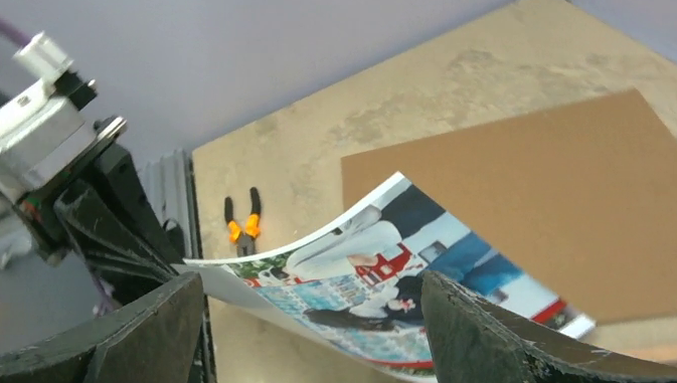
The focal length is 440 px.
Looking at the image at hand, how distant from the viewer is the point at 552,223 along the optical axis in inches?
19.88

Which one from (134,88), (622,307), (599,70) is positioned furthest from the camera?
(134,88)

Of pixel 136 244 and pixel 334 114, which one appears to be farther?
pixel 334 114

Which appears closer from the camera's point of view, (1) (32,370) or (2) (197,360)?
(1) (32,370)

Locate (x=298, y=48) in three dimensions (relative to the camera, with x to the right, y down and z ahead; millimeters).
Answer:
(-70, -245, 754)

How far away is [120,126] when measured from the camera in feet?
0.884

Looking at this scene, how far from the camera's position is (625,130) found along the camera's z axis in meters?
0.555

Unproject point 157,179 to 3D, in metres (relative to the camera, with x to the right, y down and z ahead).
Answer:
(-0.334, -0.022, 0.786)

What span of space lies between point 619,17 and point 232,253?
67.5cm

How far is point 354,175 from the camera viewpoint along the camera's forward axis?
64.2 centimetres

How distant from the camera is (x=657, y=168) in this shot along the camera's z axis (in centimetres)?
51.1

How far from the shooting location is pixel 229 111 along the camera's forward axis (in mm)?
795

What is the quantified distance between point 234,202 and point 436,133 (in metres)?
0.325

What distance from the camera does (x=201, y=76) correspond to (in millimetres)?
736

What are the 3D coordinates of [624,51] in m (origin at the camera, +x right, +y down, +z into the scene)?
(0.407, -0.199, 0.646)

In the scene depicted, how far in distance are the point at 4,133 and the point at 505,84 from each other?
2.110ft

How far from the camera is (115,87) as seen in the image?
70.3cm

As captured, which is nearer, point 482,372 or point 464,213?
point 482,372

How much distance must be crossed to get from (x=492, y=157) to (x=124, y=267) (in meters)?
0.467

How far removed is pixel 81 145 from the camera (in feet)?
0.668

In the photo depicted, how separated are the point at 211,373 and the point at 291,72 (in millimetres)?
512

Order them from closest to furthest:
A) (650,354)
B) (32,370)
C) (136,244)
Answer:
1. (32,370)
2. (136,244)
3. (650,354)

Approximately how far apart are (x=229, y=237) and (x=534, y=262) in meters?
0.396
